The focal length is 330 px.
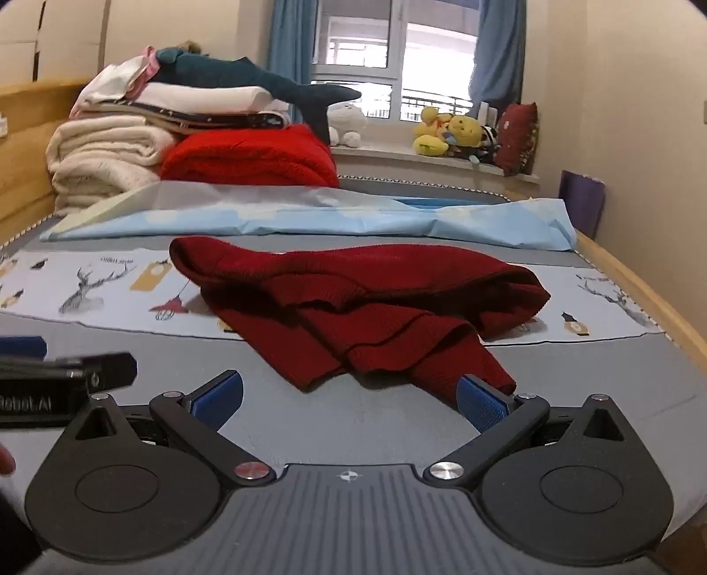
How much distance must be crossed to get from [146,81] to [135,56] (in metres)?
0.14

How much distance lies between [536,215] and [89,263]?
129.0 centimetres

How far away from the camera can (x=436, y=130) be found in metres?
1.43

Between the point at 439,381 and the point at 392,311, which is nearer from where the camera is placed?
the point at 439,381

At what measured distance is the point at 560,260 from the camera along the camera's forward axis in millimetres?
806

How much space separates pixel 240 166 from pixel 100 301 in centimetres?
57.0

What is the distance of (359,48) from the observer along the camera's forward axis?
6.031ft

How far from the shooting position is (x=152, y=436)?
0.241 ft

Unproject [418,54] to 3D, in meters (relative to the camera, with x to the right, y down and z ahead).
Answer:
(0.479, -1.690, 1.825)

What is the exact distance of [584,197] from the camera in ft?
3.69

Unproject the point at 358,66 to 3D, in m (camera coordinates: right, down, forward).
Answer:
(0.058, -1.592, 1.898)

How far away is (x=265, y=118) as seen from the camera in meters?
0.94

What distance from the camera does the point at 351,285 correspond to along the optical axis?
467 millimetres

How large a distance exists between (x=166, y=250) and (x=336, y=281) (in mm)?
492

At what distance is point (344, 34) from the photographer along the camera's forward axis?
178.1 centimetres

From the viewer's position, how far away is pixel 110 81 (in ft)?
2.53

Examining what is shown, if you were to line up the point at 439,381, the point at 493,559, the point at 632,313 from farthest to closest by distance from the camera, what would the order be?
the point at 632,313, the point at 439,381, the point at 493,559

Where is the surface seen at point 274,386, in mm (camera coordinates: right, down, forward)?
(-93, 111, 392)

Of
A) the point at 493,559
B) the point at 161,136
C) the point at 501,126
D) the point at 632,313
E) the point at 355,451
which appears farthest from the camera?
the point at 501,126

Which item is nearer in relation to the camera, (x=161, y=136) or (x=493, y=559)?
(x=493, y=559)

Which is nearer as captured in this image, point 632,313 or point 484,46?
point 632,313

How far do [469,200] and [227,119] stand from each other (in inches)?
38.76

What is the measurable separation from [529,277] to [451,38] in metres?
2.22
